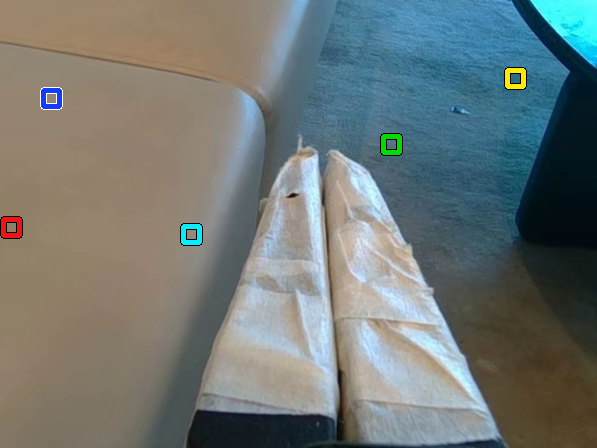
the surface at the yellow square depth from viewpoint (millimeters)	1387
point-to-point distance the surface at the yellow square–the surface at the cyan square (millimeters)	1199
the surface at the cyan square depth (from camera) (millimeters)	408
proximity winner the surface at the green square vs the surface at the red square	surface at the red square
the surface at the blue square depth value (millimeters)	483
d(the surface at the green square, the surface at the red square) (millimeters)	899
